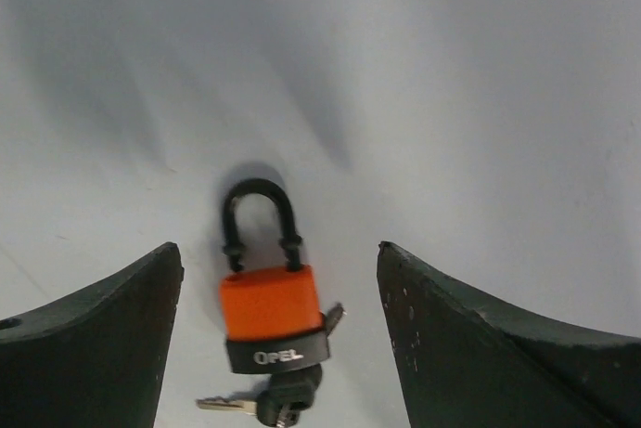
Could you tell me whether the padlock located at x=275, y=342 would fit into a gap 55mm wide? Yes or no?
Answer: yes
Okay, and how long is the padlock located at x=275, y=342, in millimeters? A rough figure will do. Reply in plain English.
Answer: I'd say 84mm.
Depth estimate for the padlock located at x=275, y=342, please. (in millimeters) A rough figure will do. Reply in plain English.
Answer: I'd estimate 171mm.
